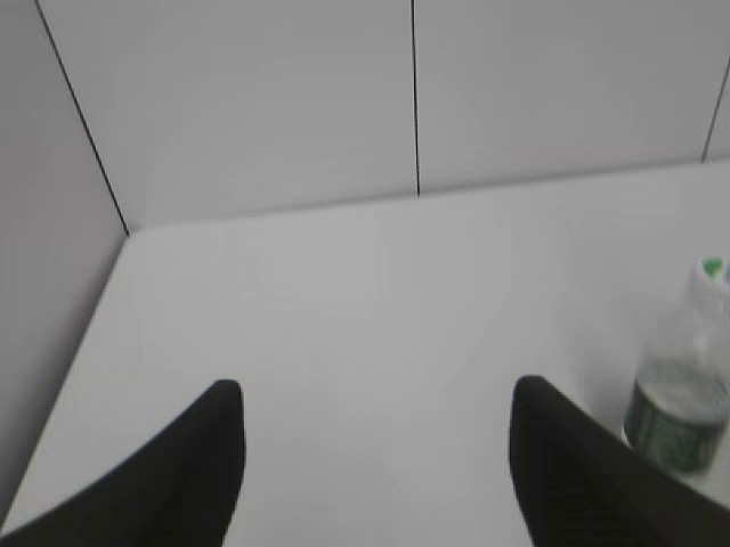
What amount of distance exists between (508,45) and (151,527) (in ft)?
2.263

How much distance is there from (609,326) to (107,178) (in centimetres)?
60.9

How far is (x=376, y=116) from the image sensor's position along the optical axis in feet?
2.285

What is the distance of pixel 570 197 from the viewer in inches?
29.87

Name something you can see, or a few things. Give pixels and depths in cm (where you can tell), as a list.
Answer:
- side wall (46, 286): 57.0 cm
- cap (713, 275)

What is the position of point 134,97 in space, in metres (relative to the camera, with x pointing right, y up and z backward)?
(-0.275, 0.188, -0.661)

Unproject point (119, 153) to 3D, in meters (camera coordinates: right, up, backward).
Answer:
(-0.307, 0.129, -0.695)

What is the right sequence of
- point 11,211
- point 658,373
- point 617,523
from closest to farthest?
point 617,523 < point 658,373 < point 11,211

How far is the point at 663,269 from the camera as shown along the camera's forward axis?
2.036ft

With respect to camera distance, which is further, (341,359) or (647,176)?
(647,176)

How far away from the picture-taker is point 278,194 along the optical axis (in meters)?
0.741

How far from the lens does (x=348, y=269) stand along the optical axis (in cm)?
66.0

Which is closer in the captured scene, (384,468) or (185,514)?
(185,514)

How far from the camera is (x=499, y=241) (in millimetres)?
685

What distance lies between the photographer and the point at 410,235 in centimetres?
71.2

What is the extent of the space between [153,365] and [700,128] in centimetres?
74.0

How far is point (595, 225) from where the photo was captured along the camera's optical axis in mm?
701

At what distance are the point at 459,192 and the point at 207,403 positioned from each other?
2.340 feet
